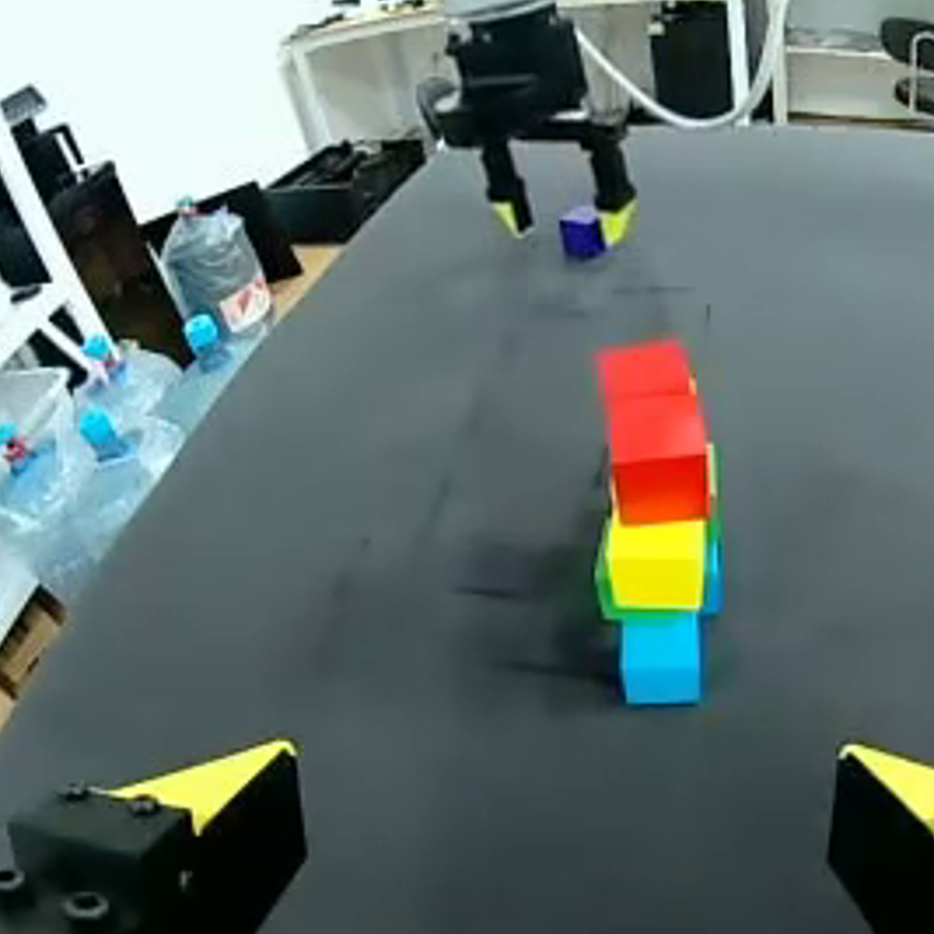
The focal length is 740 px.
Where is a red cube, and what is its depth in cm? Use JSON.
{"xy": [655, 435], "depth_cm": 23.2}
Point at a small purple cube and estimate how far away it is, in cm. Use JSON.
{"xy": [578, 229], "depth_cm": 54.4}
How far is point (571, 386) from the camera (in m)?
0.447
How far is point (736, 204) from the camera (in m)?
0.597
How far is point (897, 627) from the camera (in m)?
0.297
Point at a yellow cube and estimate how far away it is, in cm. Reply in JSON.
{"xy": [655, 561], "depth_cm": 24.0}
